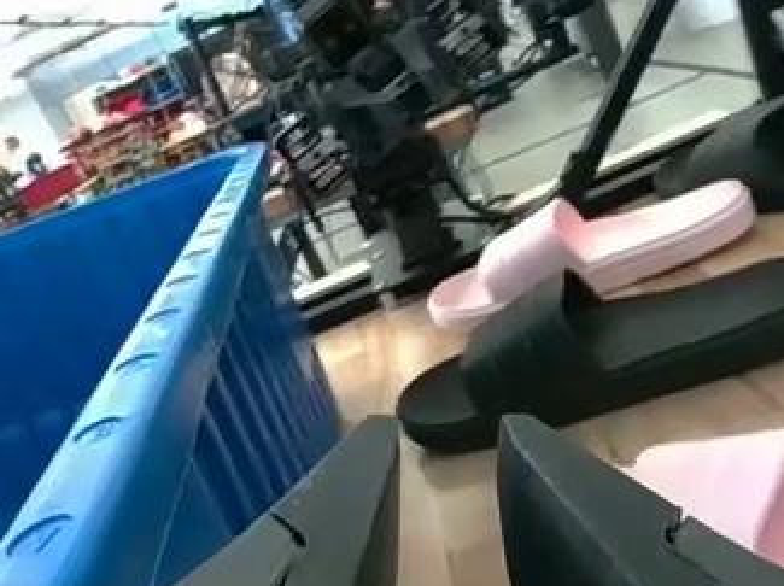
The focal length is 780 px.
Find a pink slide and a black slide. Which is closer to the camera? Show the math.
Pink slide: pixel (623, 249), depth ≈ 56.6 cm
Black slide: pixel (570, 358), depth ≈ 43.1 cm
Compare the depths: 43.1 < 56.6
Closer to the camera: black slide
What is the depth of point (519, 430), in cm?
9.9
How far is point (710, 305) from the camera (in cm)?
44.5
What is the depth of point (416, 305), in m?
0.720
